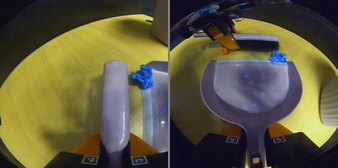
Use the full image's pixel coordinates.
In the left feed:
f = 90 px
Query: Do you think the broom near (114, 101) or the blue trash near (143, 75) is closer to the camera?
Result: the broom
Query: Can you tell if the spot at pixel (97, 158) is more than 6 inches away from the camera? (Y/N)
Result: N
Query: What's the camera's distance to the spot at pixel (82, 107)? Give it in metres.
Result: approximately 0.164 metres
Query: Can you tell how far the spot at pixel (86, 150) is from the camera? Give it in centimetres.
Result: approximately 8.4 centimetres
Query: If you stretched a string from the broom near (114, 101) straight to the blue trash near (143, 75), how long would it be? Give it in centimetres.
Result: approximately 8.2 centimetres
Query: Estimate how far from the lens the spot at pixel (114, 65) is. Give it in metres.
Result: approximately 0.129 metres
